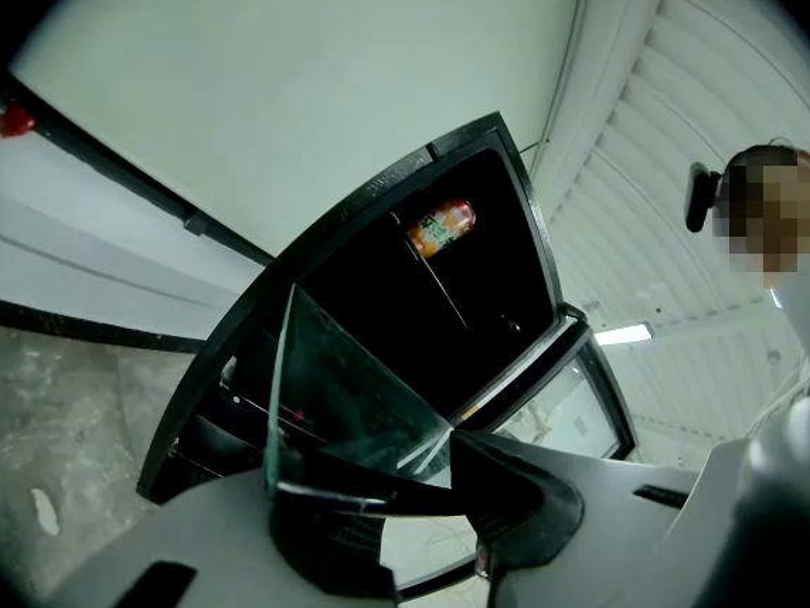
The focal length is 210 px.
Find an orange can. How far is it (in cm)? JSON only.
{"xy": [443, 226], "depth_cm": 28.1}
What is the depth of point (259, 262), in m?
0.819
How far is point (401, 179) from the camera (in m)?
0.181
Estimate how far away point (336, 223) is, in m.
0.180
